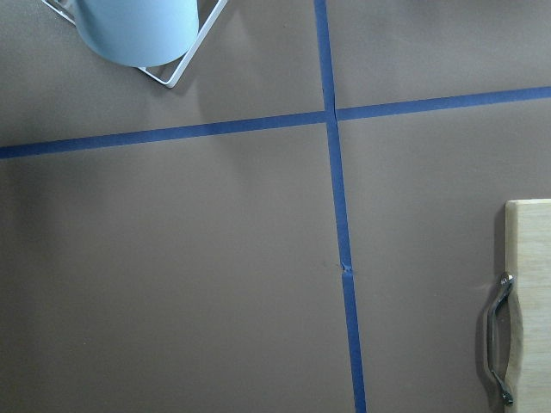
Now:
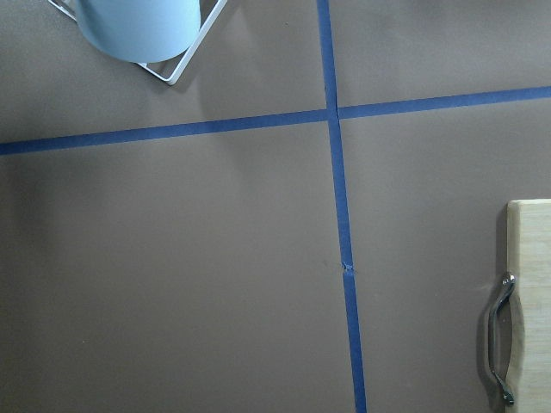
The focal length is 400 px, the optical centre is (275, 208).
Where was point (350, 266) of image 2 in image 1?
[349, 267]
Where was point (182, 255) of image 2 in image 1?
[181, 256]
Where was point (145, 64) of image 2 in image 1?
[144, 68]
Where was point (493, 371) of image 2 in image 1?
[492, 370]
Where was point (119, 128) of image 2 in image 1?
[118, 131]
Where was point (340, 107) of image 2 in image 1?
[338, 108]
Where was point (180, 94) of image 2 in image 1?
[179, 97]
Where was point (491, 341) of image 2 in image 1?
[490, 340]
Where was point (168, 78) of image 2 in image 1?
[167, 81]
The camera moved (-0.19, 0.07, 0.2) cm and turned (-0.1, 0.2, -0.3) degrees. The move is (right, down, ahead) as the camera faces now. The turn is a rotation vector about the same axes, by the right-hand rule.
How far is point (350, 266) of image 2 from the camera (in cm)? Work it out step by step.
Match in image 1: (349, 267)
Lens distortion: small
Without the rotation = (349, 267) rotated by (0.1, -0.2, 0.3) degrees = (347, 267)
Parallax in x = 347 - 350 = -3 px, too small to triangulate
Depth by eye: about 35.2 cm
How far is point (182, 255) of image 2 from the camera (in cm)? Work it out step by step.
Match in image 1: (181, 256)
Lens distortion: small
Without the rotation = (181, 256) rotated by (0.1, -0.2, 0.3) degrees = (179, 255)
Parallax in x = 179 - 182 = -3 px, too small to triangulate
Depth by eye: about 34.9 cm
